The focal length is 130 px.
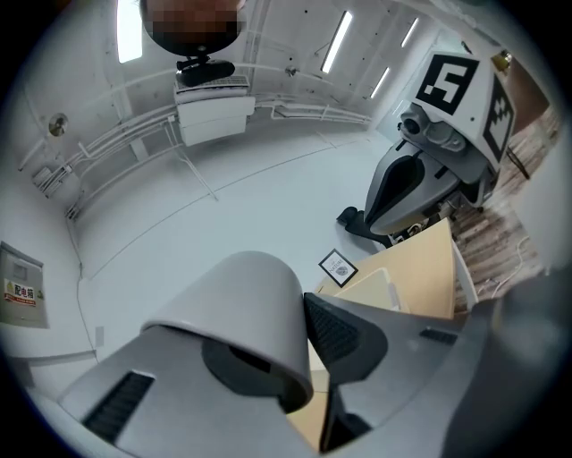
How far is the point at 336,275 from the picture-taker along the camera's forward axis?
0.68 m

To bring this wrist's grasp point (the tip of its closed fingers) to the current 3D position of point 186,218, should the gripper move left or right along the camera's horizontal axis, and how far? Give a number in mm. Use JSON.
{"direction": "left", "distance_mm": 860}

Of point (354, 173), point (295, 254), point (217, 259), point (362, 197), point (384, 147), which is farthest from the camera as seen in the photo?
point (384, 147)

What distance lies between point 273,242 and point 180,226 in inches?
31.19

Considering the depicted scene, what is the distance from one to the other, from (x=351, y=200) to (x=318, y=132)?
69.27 inches

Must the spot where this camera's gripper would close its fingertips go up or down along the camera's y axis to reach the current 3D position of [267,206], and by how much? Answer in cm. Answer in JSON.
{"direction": "up", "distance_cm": 25.8}

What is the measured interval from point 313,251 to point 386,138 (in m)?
5.20

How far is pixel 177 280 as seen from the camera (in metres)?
0.76

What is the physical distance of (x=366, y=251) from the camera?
51.39 inches

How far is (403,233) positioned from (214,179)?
172.3cm

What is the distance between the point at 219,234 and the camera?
3.281ft

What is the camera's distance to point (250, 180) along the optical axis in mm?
1331

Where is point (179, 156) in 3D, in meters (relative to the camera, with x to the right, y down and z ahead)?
(-1.229, -0.815, 1.175)

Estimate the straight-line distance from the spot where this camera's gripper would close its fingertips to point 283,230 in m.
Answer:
1.06

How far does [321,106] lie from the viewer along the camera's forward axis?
1.83 meters

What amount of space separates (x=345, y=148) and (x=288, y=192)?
6.228 feet

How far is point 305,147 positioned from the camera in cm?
192.7

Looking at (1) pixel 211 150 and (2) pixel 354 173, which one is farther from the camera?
(2) pixel 354 173

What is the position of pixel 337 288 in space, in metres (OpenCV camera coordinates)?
(0.274, 0.336, 0.689)

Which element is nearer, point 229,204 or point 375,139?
point 229,204

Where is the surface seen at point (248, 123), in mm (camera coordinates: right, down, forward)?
(-631, -1688, 1822)

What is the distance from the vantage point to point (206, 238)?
3.139 ft

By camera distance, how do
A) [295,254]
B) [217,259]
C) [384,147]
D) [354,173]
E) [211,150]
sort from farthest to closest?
[384,147], [354,173], [211,150], [295,254], [217,259]

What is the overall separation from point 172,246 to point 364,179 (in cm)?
258.4

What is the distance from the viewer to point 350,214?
1.32 m

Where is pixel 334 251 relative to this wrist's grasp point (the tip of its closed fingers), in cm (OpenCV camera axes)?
(25.9, 8.2, 63.3)

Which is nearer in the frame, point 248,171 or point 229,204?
point 229,204
